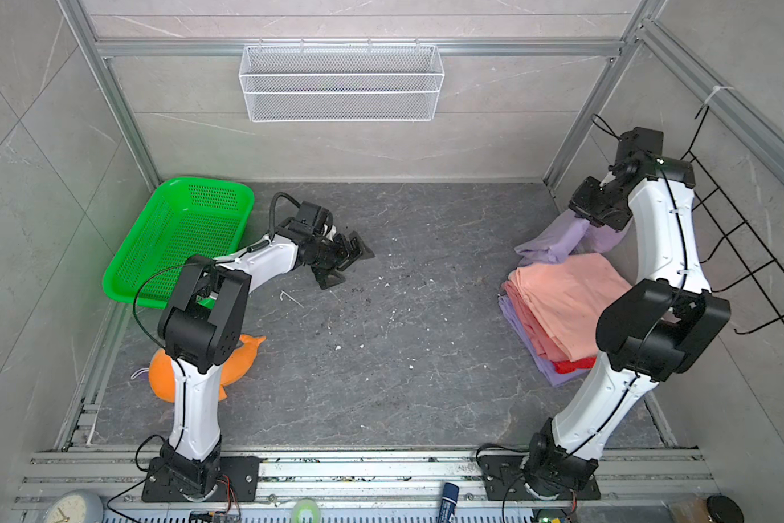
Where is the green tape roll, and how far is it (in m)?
(301, 505), 0.723 m
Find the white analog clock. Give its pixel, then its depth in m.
(80, 514), 0.682 m
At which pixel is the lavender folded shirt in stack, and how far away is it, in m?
(555, 379), 0.858 m
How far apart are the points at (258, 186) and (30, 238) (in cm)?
60.9
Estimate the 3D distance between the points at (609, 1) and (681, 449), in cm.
92.1
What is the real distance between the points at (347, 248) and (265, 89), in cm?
38.5
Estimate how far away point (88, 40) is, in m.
0.90
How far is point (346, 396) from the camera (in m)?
0.85
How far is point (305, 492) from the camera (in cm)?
74.2
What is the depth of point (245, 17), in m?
0.89
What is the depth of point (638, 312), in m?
0.50
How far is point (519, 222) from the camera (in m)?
1.14
